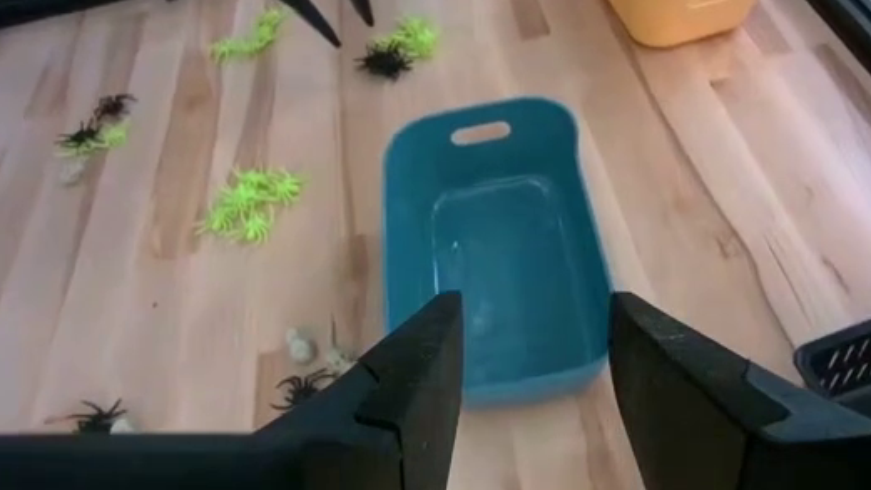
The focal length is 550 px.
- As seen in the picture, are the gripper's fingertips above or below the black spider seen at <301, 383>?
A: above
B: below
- A
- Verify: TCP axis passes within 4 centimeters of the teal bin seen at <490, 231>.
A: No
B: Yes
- A
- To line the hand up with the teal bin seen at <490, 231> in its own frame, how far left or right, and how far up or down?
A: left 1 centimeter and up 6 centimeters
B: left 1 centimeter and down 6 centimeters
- B
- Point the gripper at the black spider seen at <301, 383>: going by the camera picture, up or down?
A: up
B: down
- B
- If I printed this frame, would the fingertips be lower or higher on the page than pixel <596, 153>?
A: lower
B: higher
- A
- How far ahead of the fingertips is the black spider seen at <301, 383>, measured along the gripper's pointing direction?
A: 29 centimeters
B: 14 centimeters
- B
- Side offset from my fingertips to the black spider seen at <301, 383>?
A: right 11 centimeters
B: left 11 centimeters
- B
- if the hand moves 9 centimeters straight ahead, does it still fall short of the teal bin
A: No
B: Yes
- B
